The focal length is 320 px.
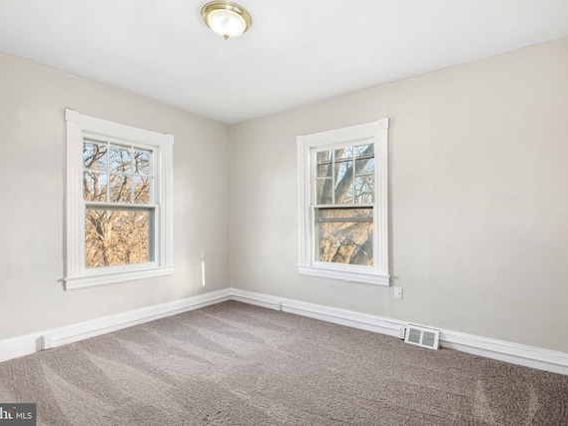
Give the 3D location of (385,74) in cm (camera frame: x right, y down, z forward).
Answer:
(99, -135, 310)

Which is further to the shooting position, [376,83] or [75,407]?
[376,83]

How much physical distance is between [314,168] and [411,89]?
137cm

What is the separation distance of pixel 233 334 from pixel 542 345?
2.67m

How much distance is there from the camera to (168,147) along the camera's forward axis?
390 centimetres

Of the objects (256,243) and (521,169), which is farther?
(256,243)

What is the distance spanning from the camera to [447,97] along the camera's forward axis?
296cm

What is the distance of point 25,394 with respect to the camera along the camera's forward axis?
216 cm

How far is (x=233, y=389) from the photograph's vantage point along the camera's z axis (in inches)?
88.5

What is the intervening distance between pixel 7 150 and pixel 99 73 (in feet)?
3.46

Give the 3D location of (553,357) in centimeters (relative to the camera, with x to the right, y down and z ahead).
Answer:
(207, 111, 245)

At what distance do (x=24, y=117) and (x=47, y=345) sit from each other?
2.03 meters

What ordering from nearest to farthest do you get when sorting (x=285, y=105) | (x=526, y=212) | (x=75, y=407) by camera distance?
(x=75, y=407), (x=526, y=212), (x=285, y=105)

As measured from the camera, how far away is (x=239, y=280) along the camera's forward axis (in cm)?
460

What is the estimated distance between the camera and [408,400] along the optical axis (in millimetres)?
2099

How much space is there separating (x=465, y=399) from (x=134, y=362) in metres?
2.49

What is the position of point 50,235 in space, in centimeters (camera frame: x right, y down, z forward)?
(-215, 21, 297)

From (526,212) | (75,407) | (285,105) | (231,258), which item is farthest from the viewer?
(231,258)

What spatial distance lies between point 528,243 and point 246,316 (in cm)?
293

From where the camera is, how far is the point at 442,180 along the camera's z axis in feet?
9.80

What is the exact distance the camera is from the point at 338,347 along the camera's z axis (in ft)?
9.71

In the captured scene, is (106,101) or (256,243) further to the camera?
(256,243)

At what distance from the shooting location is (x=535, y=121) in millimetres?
2552
